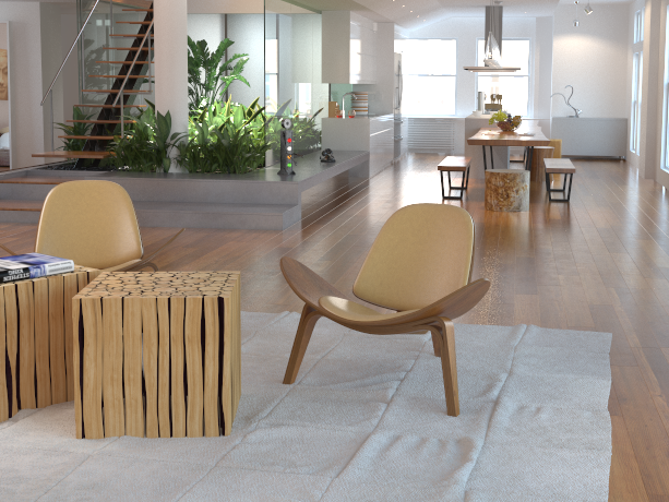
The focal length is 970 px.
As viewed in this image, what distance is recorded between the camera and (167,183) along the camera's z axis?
365 inches

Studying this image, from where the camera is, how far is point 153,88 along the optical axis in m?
13.8

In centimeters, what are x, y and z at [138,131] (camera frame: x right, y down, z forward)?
(-201, -123, 1001)

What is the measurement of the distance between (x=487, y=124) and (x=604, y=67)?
480 centimetres

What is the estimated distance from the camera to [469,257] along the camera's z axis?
4.17 meters

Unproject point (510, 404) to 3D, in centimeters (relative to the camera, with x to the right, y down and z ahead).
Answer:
(70, 61, 385)

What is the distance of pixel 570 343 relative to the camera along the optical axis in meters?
4.80

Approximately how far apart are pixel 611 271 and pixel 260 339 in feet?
9.56

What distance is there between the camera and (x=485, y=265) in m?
6.87

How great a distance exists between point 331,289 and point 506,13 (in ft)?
43.6

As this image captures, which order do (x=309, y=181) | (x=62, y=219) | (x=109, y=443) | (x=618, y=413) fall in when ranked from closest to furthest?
(x=109, y=443), (x=618, y=413), (x=62, y=219), (x=309, y=181)

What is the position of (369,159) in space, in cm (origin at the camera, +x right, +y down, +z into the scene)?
(48, -125, 1324)

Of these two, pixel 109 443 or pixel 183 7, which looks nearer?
pixel 109 443

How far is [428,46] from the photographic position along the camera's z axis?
17.9 m

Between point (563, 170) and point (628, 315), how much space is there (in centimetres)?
525

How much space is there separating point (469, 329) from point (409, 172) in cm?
904

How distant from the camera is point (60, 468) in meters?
3.31

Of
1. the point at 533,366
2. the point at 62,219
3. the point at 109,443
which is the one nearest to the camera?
the point at 109,443

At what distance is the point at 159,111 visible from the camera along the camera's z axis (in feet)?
32.3

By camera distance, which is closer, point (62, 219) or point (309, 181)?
point (62, 219)

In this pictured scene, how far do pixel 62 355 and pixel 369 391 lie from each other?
1.23 metres

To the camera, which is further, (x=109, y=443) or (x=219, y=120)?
(x=219, y=120)

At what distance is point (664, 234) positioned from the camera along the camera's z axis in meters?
8.31
